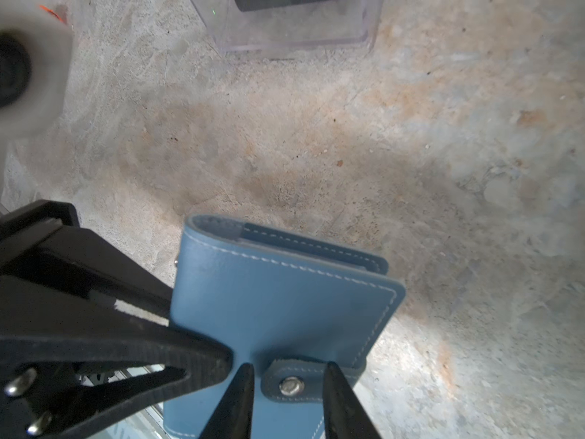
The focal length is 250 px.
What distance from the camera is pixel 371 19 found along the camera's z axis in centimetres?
14.6

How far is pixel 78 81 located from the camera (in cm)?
27.0

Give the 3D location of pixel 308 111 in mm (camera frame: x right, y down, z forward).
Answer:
(9, -64, 163)

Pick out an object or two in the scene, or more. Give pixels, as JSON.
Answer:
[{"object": "clear acrylic stand", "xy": [288, 26]}]

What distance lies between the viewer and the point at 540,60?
11.9cm

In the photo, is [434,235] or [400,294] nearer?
[400,294]

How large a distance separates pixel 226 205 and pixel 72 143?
0.232 metres

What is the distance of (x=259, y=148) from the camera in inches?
7.07

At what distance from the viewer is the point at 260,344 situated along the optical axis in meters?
0.091

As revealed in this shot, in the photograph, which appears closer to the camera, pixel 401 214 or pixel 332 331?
pixel 332 331

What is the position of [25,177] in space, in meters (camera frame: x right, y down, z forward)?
(-0.371, -0.055, 0.334)

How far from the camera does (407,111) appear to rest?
0.140 meters

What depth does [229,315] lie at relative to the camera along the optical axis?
0.281ft

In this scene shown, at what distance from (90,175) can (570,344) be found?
1.302 ft

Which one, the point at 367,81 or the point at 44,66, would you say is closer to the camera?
the point at 44,66

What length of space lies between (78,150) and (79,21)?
12.2cm

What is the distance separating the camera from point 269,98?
0.574 ft

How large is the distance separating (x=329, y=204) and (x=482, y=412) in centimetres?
13.4
